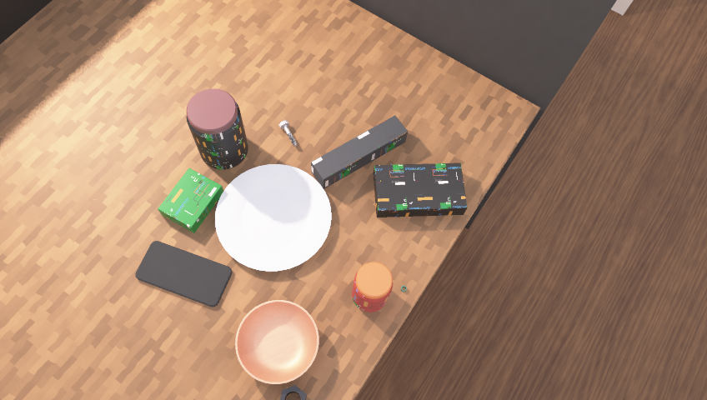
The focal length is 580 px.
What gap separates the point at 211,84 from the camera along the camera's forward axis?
45.04 inches

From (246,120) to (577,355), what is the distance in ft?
3.81

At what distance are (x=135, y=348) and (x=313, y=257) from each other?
12.69 inches

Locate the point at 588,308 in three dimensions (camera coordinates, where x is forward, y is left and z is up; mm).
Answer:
(1708, -688, -319)

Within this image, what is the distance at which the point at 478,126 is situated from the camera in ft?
3.73

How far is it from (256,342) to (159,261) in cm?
21.8

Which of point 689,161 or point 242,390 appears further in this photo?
point 689,161

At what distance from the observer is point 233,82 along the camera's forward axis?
45.20 inches

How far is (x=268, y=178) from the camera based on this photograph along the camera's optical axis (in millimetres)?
1057

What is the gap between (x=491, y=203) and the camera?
5.998ft

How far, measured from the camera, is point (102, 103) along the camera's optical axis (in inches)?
43.87

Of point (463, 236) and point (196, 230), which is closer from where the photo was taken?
point (196, 230)

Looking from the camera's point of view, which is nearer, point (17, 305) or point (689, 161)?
point (17, 305)

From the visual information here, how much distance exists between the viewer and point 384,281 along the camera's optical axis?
900 mm

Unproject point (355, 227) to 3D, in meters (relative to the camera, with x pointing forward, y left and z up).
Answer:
(1.039, -0.004, -0.048)

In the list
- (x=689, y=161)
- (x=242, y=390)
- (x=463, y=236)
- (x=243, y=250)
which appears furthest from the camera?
(x=689, y=161)

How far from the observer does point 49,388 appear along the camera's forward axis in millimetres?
906

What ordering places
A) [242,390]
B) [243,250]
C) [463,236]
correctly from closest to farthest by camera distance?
1. [242,390]
2. [243,250]
3. [463,236]

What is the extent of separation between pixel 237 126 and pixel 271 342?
362mm

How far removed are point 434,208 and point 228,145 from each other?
375 millimetres

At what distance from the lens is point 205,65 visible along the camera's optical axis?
1.16m

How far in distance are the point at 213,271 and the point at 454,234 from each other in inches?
16.81

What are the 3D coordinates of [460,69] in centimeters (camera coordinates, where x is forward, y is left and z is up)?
(118.8, -21.9, 26.6)
